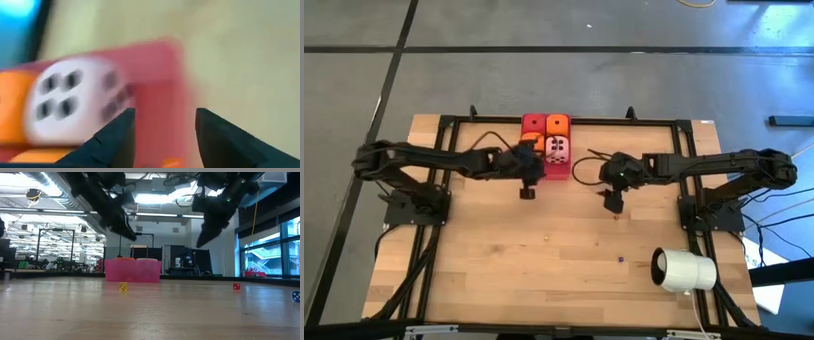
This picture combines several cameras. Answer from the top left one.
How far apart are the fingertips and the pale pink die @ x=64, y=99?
11.7 centimetres
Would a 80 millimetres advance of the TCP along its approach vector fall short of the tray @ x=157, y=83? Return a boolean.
true
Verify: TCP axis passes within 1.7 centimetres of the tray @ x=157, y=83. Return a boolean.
false
